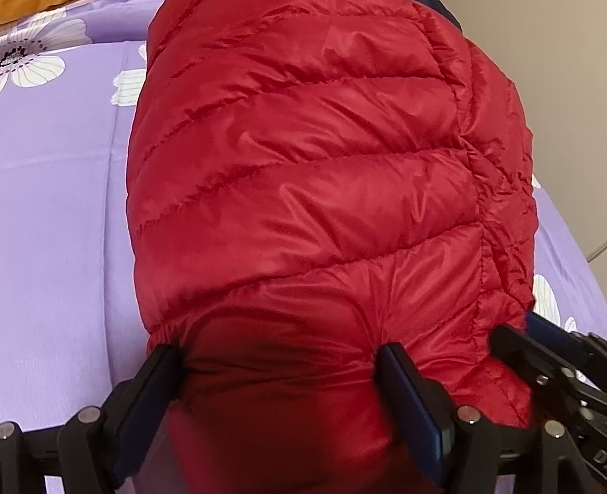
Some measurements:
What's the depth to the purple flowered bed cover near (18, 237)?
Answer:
Roughly 13.9 cm.
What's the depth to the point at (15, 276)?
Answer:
Roughly 12.7 cm.
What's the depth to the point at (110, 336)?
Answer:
Roughly 13.2 cm.
